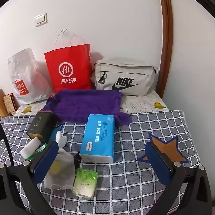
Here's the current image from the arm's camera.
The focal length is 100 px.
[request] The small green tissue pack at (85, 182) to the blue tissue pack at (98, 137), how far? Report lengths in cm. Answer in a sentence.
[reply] My estimate is 13.3 centimeters.
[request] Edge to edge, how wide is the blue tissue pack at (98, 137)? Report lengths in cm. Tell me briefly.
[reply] Just about 8.9 centimeters.
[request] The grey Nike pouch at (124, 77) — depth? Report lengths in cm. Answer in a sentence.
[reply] The camera is 49.6 centimeters from the grey Nike pouch at (124, 77).
